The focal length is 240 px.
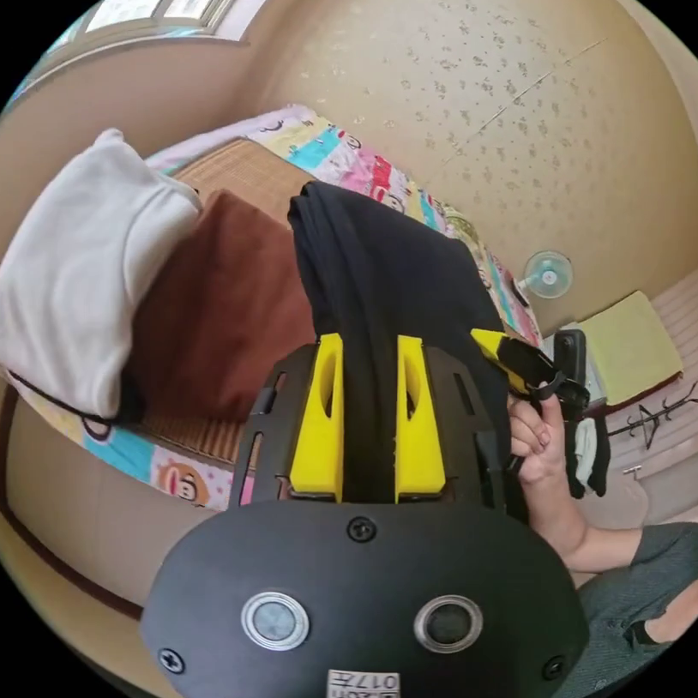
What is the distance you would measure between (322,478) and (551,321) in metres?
2.704

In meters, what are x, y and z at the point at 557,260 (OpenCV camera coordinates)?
(1.346, -0.574, 1.135)

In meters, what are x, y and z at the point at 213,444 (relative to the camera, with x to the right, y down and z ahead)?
(-0.194, 0.136, 0.304)

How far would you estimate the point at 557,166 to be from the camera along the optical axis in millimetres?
838

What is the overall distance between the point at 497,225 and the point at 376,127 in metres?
1.015

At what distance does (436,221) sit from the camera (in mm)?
1140

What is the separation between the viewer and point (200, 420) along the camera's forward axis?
1.002 ft

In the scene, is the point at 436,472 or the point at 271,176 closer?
the point at 436,472

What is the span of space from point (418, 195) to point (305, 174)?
76.1 cm

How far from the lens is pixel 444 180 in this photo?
1.194 meters

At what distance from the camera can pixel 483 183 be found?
113.1cm

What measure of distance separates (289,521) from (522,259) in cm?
204.8

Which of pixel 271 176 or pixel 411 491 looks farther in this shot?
pixel 271 176

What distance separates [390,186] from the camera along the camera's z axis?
1024 millimetres

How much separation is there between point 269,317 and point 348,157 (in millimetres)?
1047

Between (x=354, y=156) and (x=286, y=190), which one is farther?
(x=354, y=156)

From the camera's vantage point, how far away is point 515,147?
34.35 inches

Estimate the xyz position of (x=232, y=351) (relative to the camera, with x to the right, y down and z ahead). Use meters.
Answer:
(-0.161, 0.004, 0.316)

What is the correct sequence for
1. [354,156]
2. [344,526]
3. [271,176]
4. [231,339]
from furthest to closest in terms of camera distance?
[354,156] → [271,176] → [231,339] → [344,526]

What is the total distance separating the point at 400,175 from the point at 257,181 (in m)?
0.979

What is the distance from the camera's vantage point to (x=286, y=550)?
4.4cm

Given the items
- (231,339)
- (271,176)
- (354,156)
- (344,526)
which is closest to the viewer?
(344,526)

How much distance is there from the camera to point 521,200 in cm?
111.9
